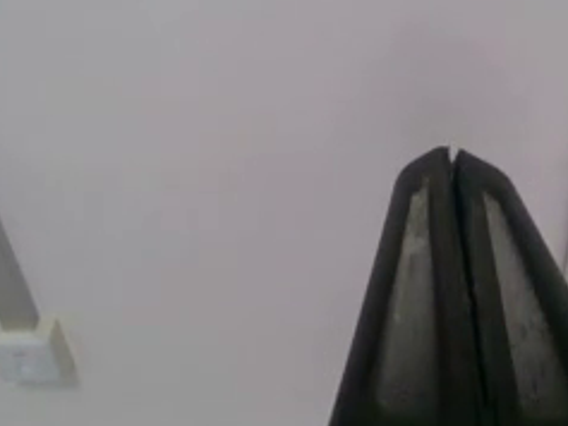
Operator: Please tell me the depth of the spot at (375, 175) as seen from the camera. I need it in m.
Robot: 0.590 meters.
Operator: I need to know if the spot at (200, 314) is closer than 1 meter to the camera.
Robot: Yes.
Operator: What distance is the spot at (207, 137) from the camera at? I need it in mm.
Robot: 580 millimeters.
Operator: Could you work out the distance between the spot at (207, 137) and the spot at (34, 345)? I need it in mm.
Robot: 263 millimeters.
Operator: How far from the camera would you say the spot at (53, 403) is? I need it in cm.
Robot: 78.2 centimeters.
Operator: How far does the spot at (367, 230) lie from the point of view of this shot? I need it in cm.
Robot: 62.2 centimeters.
